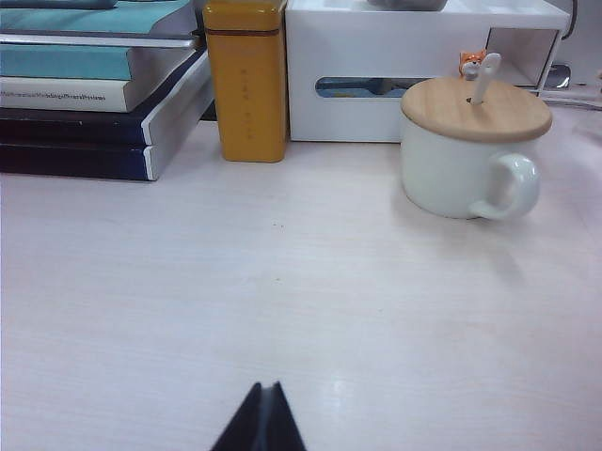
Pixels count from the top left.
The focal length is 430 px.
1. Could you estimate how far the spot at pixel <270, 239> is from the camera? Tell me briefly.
Looks like 0.316 metres.
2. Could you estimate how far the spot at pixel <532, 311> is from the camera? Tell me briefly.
Looks like 0.262 metres.
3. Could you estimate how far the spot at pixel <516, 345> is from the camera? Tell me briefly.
Looks like 0.242 metres.
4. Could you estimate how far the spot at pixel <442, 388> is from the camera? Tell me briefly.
Looks like 0.221 metres.
